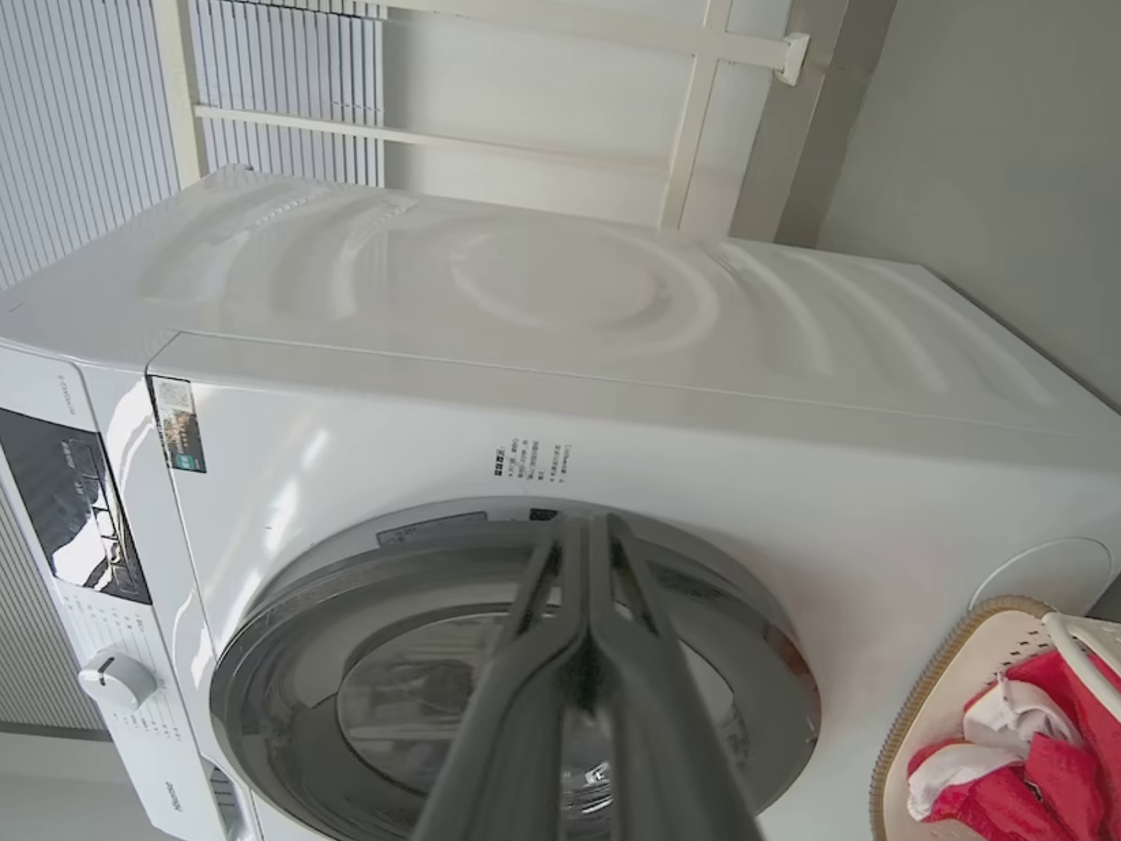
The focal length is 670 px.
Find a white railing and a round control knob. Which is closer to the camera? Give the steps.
White railing: pixel (642, 27), depth ≈ 106.8 cm
Round control knob: pixel (115, 679), depth ≈ 53.3 cm
Compare the depths: 53.3 < 106.8
Answer: round control knob
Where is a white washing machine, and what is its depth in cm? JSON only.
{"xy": [309, 389], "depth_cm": 40.9}
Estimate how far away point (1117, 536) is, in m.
0.475
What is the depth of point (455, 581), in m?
0.434
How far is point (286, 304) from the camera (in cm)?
49.7
